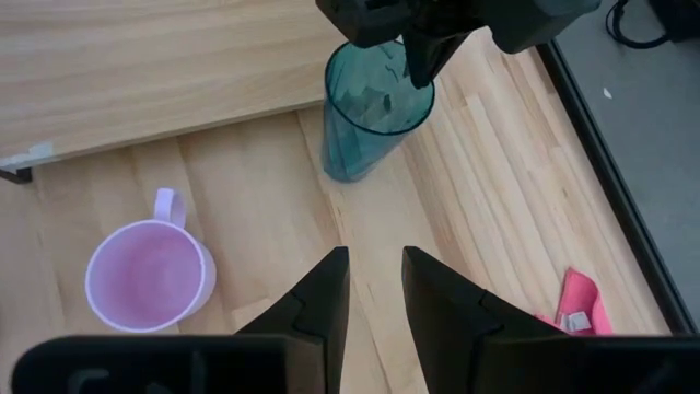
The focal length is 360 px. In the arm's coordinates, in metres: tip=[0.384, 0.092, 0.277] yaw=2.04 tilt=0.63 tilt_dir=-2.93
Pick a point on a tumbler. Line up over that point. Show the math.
Tumbler: at (372, 114)
Where the gripper would land: (307, 282)
Offset right in the image ≈ 0.051 m
Offset up in the image ≈ 0.158 m
Image right, in the arm's axes = (cos(yaw), sin(yaw)) = (cos(2.04), sin(2.04)) = (-0.452, 0.892)
Image up, in the arm's axes = (-sin(yaw), cos(yaw)) = (-0.892, -0.452)
Move = offset right * image right + offset up * image up = 0.051 * (-0.452, 0.892) + 0.158 * (-0.892, -0.452) = (-0.164, -0.026) m
Goal = tip + move = (0.384, 0.092) + (-0.164, -0.026) = (0.220, 0.066) m
Distance to move = sqrt((-0.164)^2 + (-0.026)^2) = 0.166 m
Lined up already (within 0.02 m)? 0.166 >= 0.02, so no
